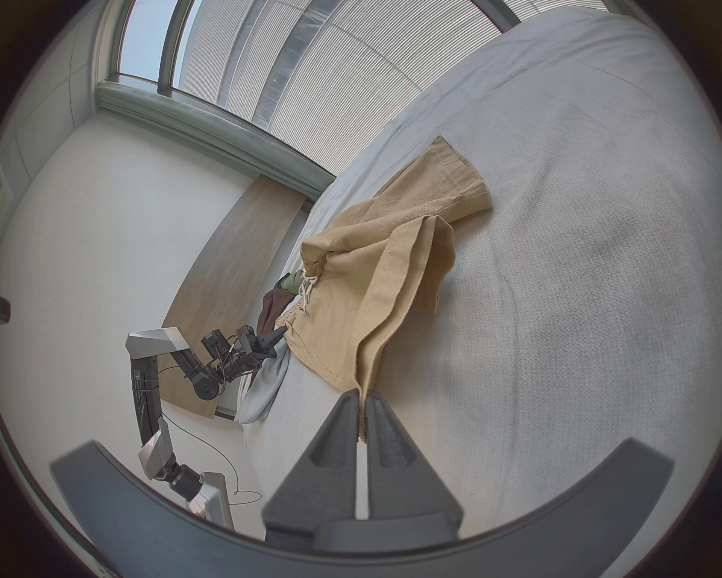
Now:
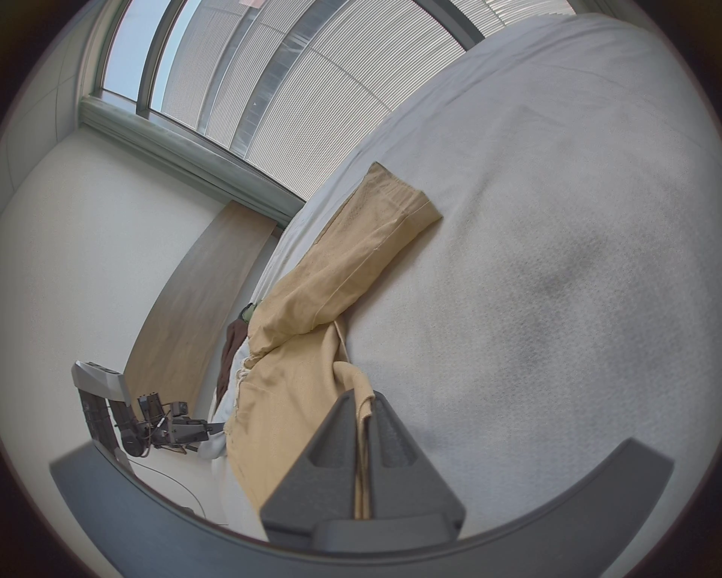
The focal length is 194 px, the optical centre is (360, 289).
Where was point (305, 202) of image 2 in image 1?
[335, 177]
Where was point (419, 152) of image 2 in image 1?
[474, 132]
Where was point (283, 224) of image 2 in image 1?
[313, 198]
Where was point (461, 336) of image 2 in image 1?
[538, 285]
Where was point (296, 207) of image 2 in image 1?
[326, 181]
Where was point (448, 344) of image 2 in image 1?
[527, 291]
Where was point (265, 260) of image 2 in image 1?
[295, 234]
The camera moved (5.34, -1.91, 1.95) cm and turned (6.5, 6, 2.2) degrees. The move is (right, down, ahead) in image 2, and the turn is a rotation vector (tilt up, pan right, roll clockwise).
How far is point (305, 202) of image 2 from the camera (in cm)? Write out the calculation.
Same point in image 1: (335, 177)
Lens distortion: too large to triangulate
Depth by eye ≈ 126.0 cm
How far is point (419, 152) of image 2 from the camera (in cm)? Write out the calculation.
Same point in image 1: (474, 132)
Lens distortion: too large to triangulate
Depth by eye ≈ 23.1 cm
